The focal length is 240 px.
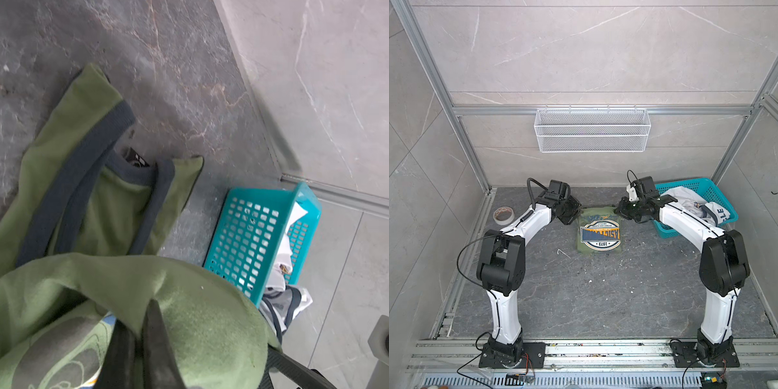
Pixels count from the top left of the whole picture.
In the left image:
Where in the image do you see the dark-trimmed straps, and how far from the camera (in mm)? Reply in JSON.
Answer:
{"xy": [83, 187], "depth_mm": 165}

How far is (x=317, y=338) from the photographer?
68.8 cm

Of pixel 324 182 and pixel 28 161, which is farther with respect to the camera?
pixel 324 182

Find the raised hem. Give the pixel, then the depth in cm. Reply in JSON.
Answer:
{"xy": [142, 318], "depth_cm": 7.8}

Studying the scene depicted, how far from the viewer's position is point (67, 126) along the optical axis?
0.151 m

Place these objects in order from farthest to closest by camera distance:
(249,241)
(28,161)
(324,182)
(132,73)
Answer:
1. (324,182)
2. (249,241)
3. (132,73)
4. (28,161)

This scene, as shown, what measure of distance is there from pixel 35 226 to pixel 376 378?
0.245 meters

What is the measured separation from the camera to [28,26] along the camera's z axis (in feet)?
0.405

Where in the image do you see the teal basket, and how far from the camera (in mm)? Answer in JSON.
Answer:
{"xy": [253, 233], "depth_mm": 386}

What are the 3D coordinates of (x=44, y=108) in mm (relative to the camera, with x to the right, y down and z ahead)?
(-103, -56, 144)

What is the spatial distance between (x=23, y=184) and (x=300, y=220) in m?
0.598

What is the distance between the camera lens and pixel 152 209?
0.788 ft

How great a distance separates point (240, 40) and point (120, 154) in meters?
0.250

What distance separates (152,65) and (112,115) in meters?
0.085

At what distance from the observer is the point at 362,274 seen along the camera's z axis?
2.245ft

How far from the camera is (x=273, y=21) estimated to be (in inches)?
12.37

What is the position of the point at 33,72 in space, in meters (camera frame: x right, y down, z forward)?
(-0.104, -0.074, 0.132)

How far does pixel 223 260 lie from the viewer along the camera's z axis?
1.359ft

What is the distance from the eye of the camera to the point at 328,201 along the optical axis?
0.737 metres

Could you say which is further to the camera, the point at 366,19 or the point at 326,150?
the point at 326,150
